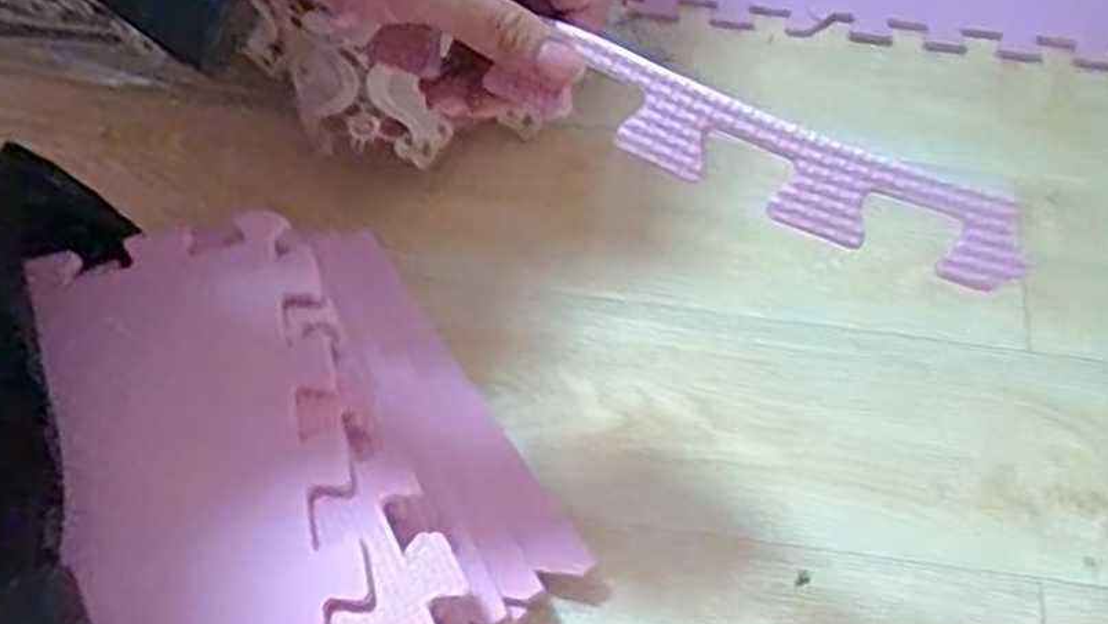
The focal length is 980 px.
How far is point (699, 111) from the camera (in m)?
0.325
